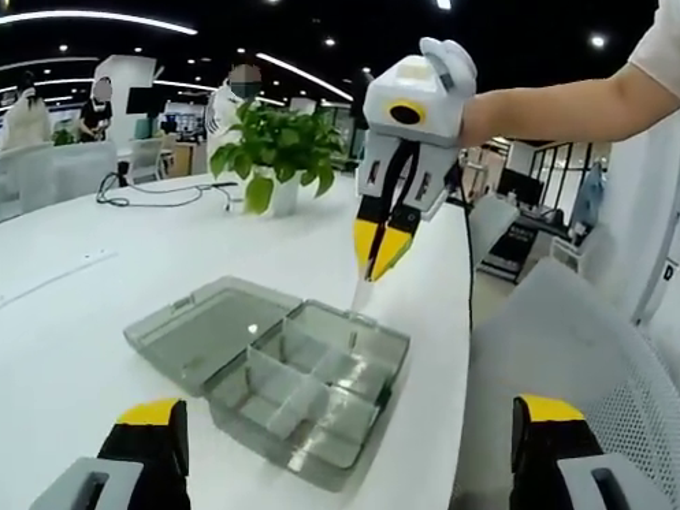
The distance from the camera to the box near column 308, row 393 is 19.1 centimeters.
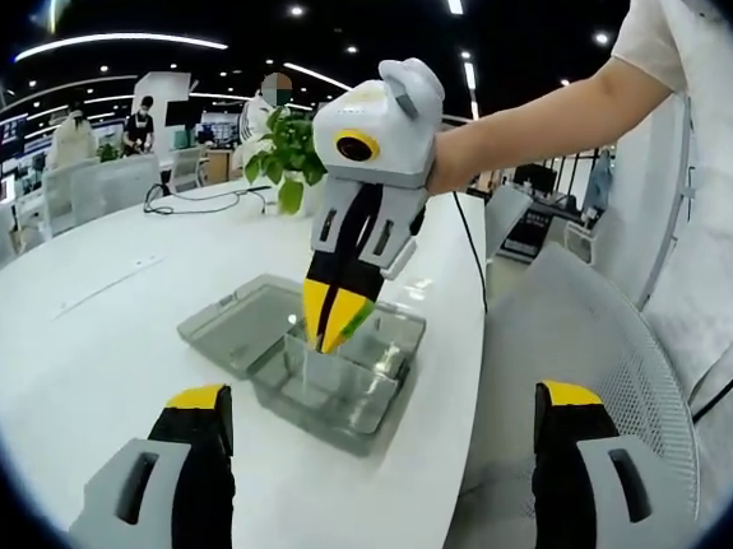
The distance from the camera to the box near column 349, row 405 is 22.6 centimeters.
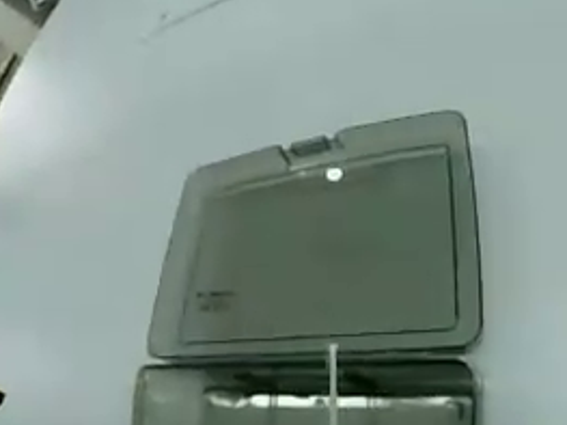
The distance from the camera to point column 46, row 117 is 56.0 centimeters.
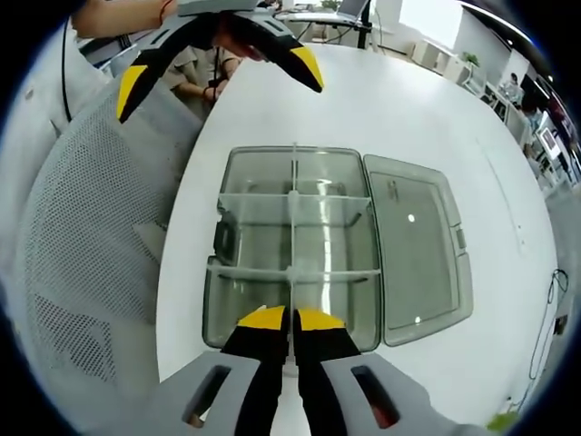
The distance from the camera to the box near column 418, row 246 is 14.2 centimeters.
